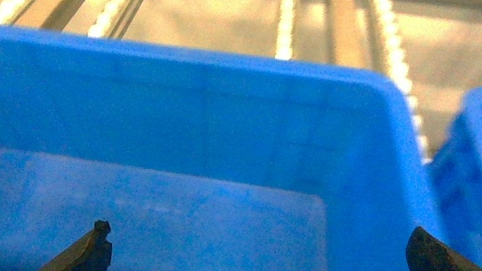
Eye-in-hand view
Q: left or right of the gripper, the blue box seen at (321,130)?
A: right
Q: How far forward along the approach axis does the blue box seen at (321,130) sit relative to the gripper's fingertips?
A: 0.193m ahead.
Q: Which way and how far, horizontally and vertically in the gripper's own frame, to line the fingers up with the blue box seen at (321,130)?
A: Shift 0.066m to the right and 0.057m down.
